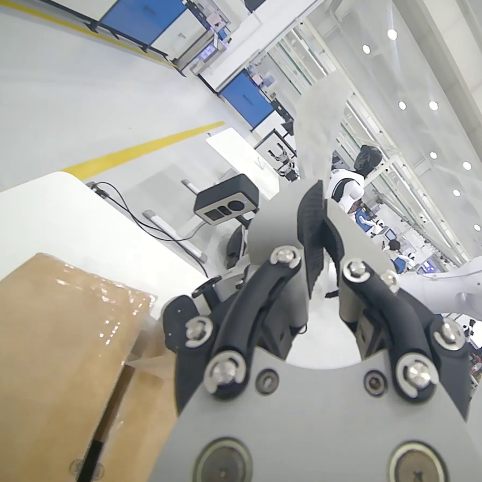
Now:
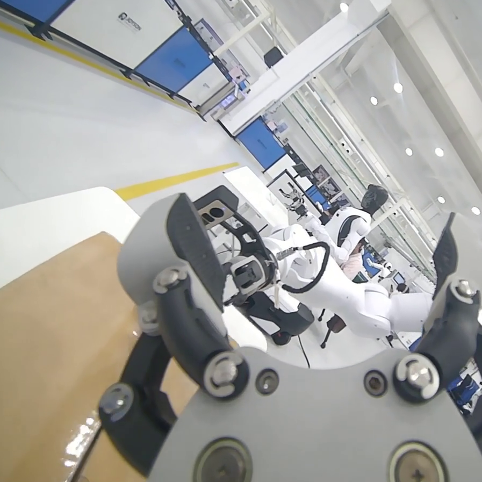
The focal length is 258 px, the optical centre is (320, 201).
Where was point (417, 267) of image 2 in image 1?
[407, 222]
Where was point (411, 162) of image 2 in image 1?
[405, 116]
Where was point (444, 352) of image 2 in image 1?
on the gripper
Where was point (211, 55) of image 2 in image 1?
[185, 0]
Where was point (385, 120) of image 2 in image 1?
[378, 71]
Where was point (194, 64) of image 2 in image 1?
[166, 11]
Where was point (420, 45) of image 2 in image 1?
out of view
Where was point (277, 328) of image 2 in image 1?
hidden
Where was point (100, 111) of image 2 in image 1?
[64, 72]
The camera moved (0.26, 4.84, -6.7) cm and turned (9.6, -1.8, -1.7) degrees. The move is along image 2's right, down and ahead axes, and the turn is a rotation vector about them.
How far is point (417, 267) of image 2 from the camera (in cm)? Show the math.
In image 1: (407, 222)
Lens distortion: small
Without the rotation = (407, 222) rotated by (-9.6, 1.8, 1.7) degrees = (418, 270)
Shift in y = 270 − 267 = 3 px, too small to triangulate
Depth ≈ 601.9 cm
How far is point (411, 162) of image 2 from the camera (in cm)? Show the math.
In image 1: (405, 116)
Lens distortion: small
Without the rotation = (405, 116) rotated by (-9.6, 1.8, 1.7) degrees = (412, 164)
Shift in y = 164 − 162 = 2 px, too small to triangulate
Depth ≈ 661.7 cm
